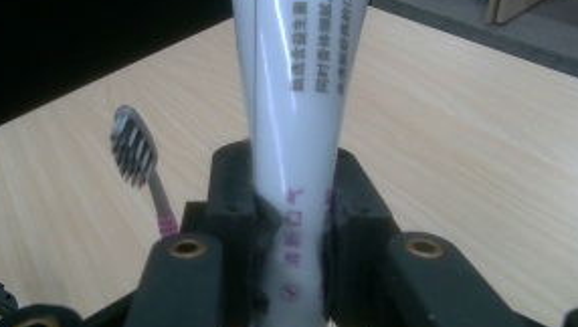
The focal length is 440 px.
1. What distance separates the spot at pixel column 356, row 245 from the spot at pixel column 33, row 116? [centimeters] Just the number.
53
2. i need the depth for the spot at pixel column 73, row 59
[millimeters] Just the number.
620
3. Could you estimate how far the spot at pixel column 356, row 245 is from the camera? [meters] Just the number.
0.08
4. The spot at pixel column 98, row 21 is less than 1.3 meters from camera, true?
yes
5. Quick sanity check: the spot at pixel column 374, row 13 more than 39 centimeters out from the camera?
yes
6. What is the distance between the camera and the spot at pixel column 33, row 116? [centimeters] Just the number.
49
